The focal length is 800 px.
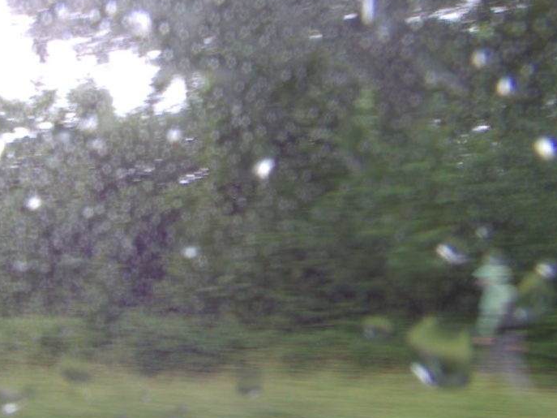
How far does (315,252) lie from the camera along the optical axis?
1306cm

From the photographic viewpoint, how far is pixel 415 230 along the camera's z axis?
11.0 metres

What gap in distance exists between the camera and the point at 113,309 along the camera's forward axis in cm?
1449

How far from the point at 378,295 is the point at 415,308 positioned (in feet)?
2.54

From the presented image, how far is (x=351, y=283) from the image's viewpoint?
37.7 feet

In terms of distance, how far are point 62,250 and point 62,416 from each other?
16.9 meters

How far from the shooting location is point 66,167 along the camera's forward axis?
27.6m

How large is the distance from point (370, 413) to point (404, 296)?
22.2 ft

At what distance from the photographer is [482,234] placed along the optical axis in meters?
11.9

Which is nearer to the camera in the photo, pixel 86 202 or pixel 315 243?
pixel 315 243

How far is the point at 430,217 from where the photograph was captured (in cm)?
1124

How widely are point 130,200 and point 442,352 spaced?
17.9 meters

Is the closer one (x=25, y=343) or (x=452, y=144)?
(x=452, y=144)

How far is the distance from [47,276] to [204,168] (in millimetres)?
6498

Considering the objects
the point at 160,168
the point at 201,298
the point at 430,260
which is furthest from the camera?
the point at 160,168

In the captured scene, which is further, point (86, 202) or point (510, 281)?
point (86, 202)

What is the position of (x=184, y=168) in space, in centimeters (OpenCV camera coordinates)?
(-323, -133, 2750)

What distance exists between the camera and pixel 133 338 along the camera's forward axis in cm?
1321

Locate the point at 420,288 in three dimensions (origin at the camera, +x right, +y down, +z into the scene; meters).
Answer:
(1.95, 1.09, 11.58)

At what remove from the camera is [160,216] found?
85.5ft

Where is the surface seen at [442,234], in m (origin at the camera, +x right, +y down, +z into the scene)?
(2.10, 0.36, 10.96)

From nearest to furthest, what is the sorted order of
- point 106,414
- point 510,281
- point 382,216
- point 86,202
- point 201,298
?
point 106,414 < point 510,281 < point 382,216 < point 201,298 < point 86,202

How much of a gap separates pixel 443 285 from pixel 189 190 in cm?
1460
